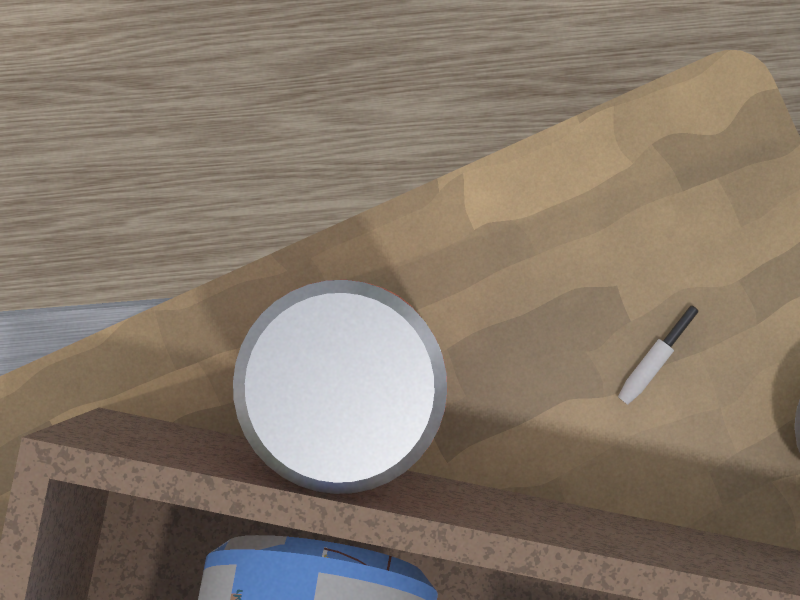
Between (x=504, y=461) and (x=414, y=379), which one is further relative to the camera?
(x=504, y=461)

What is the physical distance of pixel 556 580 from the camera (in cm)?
46.8

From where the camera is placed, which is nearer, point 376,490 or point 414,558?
point 376,490

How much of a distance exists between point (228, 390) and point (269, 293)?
41 mm

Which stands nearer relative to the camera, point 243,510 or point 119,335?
point 243,510

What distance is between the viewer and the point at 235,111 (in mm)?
1262

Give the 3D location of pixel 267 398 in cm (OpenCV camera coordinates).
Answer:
(-4.0, 3.0, 46.6)

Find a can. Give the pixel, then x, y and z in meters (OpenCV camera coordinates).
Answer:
(340, 386), at (-0.018, 0.026, 0.466)

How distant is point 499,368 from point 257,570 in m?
0.153

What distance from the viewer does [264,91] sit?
1262 mm

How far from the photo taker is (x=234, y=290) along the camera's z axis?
58.8 centimetres

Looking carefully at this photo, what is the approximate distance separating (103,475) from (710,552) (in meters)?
0.210

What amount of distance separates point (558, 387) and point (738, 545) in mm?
89

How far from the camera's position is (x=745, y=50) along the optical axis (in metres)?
1.261

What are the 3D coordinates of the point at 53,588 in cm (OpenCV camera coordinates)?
(-11.6, 9.7, 51.2)

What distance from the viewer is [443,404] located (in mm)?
469

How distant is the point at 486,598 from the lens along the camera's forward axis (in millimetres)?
585

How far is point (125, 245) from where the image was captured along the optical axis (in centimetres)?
126.2
